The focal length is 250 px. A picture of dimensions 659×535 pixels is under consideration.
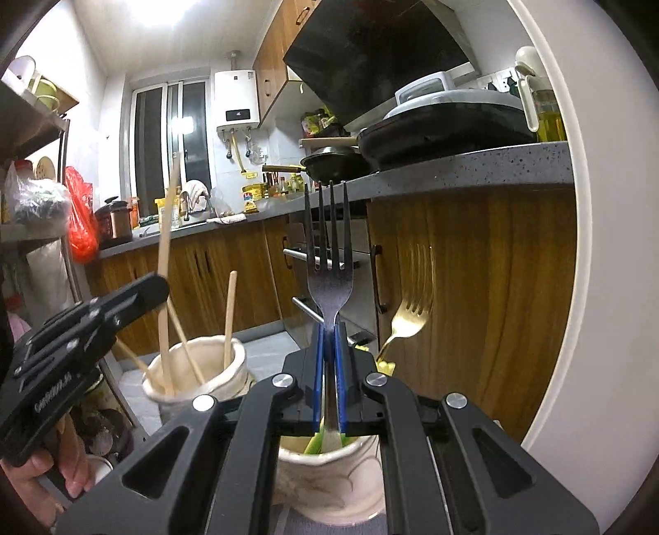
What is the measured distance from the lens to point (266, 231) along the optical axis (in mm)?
1462

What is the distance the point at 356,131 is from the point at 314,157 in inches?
18.46

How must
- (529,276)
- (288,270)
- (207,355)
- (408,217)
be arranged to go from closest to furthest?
(207,355)
(529,276)
(408,217)
(288,270)

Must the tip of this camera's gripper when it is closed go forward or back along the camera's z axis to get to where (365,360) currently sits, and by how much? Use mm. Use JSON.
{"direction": "back", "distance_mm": 34}

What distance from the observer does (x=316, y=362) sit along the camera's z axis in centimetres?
9.0

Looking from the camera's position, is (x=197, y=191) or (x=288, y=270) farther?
(x=197, y=191)

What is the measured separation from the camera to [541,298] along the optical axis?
8.85 inches

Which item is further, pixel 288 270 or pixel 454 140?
pixel 288 270

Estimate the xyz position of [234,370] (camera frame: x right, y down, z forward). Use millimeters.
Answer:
(-57, 62, 141)

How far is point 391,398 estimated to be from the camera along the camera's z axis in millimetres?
71

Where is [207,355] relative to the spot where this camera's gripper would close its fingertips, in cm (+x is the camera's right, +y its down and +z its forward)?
(-9.8, 3.3, 5.3)

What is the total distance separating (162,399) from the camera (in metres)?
0.11

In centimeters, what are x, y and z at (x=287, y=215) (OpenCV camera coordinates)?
(-16.7, -23.3, 106.8)

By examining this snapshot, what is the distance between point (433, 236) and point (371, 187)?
0.496 ft

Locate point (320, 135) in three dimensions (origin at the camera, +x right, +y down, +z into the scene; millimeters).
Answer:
(-42, -893, 1514)

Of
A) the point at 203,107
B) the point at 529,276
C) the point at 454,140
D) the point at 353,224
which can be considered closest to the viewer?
the point at 529,276

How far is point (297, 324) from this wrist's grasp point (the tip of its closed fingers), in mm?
1198

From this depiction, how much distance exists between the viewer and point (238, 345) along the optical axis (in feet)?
0.56

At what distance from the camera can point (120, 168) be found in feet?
4.44

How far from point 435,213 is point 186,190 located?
5.535 ft

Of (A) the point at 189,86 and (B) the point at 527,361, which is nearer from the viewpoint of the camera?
(B) the point at 527,361

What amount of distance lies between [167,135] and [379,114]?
176.7 centimetres

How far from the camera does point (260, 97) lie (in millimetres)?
1595

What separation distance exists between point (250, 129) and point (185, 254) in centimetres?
119.1

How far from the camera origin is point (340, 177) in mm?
1115

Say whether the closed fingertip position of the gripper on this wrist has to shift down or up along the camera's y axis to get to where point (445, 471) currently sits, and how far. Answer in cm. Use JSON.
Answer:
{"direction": "down", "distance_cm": 2.2}

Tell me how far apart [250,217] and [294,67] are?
929 millimetres
